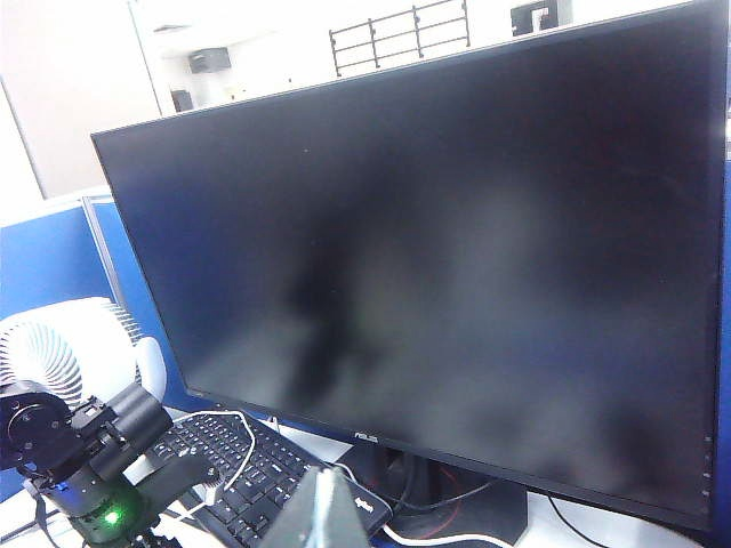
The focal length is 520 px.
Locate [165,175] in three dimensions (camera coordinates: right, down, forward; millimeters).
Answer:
(-189, -89, 475)

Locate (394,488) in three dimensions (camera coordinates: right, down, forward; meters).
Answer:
(0.024, 0.230, 0.555)

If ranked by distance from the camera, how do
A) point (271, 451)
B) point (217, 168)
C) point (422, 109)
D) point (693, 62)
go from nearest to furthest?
1. point (693, 62)
2. point (422, 109)
3. point (217, 168)
4. point (271, 451)

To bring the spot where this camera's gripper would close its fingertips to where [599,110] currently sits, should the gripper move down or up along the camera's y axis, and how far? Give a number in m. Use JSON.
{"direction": "up", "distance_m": 0.124}

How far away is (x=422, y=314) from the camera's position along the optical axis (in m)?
0.395

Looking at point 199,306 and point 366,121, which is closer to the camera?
point 366,121

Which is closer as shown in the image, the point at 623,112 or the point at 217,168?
the point at 623,112

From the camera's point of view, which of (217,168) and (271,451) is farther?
(271,451)

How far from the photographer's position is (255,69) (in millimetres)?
5233

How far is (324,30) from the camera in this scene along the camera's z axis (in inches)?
199.67

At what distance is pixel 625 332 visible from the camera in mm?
322

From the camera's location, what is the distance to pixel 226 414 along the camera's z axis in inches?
28.17

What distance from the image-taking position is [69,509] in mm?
403

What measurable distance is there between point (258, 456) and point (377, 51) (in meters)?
5.129

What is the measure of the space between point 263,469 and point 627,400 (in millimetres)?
418

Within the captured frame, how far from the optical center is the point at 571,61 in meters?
0.277

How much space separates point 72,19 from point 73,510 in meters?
1.427

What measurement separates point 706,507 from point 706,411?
75mm

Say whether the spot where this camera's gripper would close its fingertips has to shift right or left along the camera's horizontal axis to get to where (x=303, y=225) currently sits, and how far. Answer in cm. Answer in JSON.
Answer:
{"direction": "left", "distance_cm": 4.6}

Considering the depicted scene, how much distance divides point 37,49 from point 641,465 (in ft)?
5.381

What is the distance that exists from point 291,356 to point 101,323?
0.899 feet

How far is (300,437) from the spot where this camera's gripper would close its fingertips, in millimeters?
628

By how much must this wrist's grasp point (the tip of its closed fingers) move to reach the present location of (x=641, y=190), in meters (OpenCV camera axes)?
(0.156, -0.082, 0.190)

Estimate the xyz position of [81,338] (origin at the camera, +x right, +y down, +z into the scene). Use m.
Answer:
(-0.329, 0.075, 0.593)

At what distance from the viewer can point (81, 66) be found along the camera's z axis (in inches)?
55.94

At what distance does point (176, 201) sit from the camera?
1.585 feet

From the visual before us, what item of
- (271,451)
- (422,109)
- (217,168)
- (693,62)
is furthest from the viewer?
(271,451)
